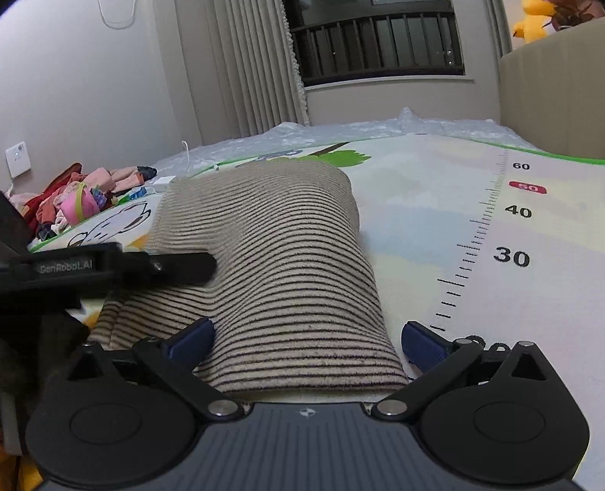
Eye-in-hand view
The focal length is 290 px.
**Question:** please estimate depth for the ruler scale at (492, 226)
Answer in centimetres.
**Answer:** Depth: 21.9 cm.

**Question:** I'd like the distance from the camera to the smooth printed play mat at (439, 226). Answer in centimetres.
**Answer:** It's about 24.0 cm away.

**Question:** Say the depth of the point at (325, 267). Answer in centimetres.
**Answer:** Looks like 12.1 cm.

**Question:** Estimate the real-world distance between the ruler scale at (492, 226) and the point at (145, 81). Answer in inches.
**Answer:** 79.6 in or so.

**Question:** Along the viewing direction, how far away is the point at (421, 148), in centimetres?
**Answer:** 48.0 cm from the camera.

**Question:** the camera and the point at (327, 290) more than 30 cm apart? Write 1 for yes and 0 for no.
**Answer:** 0

